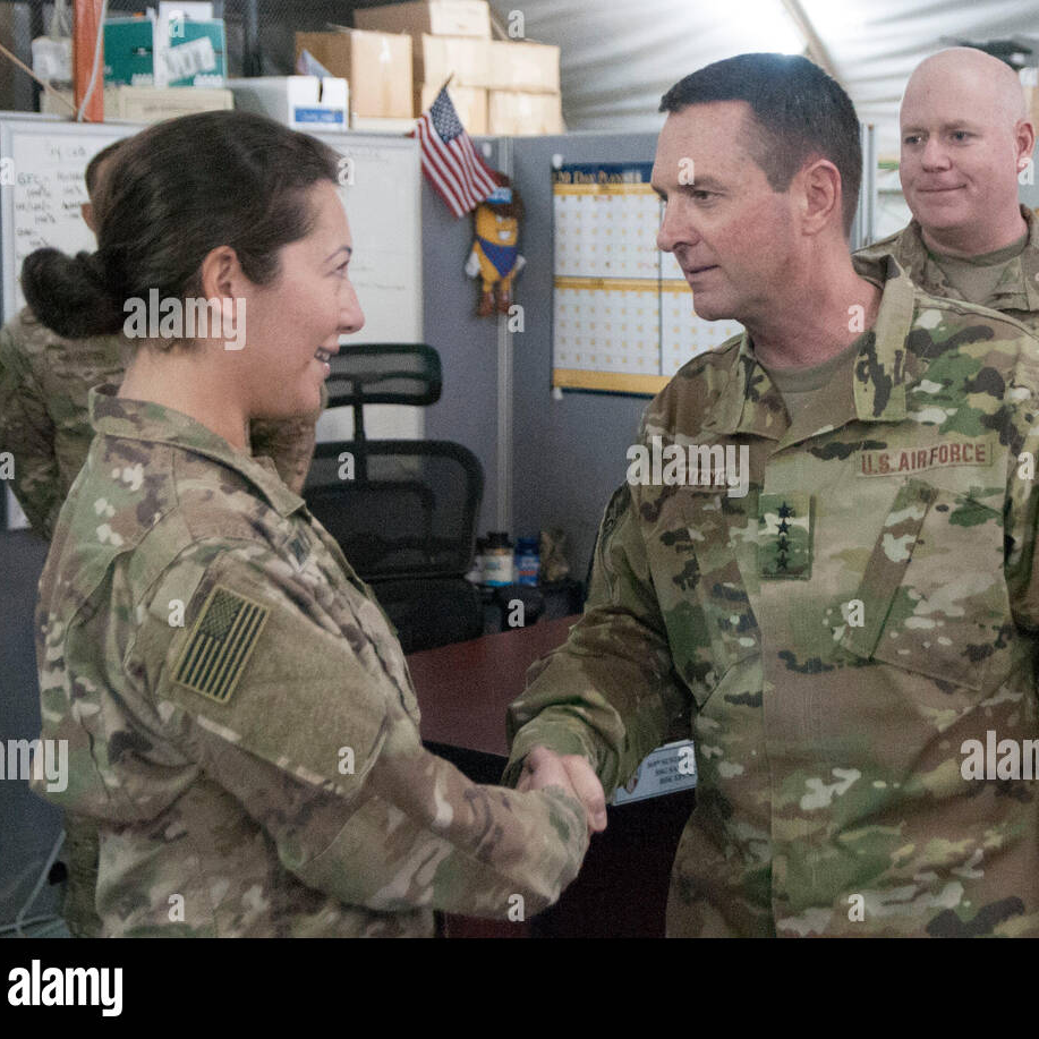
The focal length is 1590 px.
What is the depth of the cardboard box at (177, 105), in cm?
405.1
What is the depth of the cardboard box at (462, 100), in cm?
591.0
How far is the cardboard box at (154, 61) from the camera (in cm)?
414.1
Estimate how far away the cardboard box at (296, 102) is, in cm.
440.2
